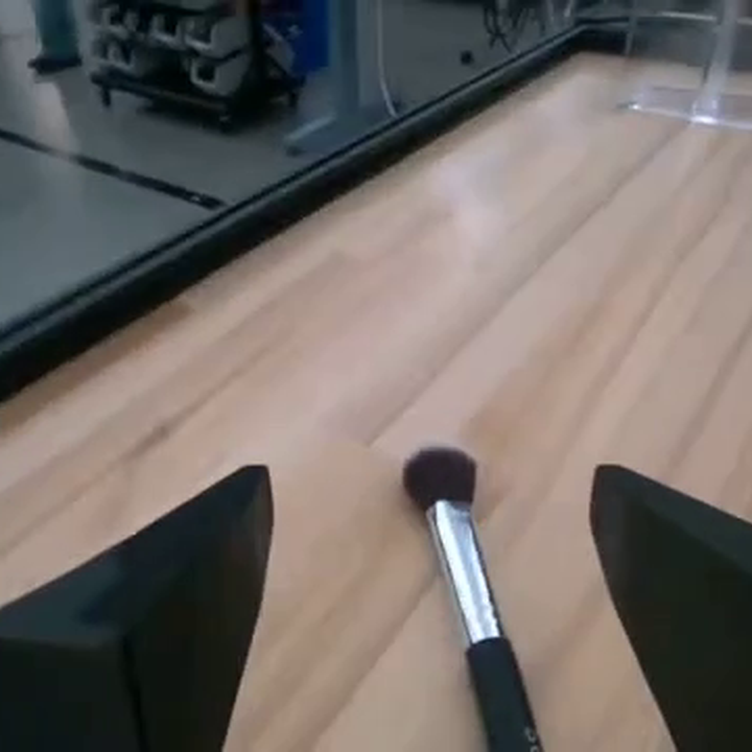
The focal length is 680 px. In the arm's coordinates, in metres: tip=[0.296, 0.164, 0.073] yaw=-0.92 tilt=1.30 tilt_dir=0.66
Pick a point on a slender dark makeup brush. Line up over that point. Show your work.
Slender dark makeup brush: at (441, 468)
Going straight down, the gripper lands at: (428, 747)
Gap right in the image ≈ 0.009 m
Gap up in the image ≈ 0.081 m
Image right, in the arm's axes = (cos(yaw), sin(yaw)) = (cos(-0.92), sin(-0.92)) = (0.606, -0.796)
Image up, in the arm's axes = (-sin(yaw), cos(yaw)) = (0.796, 0.606)
Move = gap right × image right + gap up × image up = 0.009 × (0.606, -0.796) + 0.081 × (0.796, 0.606) = (0.070, 0.042) m
New position = tip + move = (0.296, 0.164) + (0.070, 0.042) = (0.366, 0.206) m
Distance to move = √(0.070² + 0.042²) = 0.082 m
Lined up before the move (within 0.02 m)? 0.082 ≥ 0.02, so no
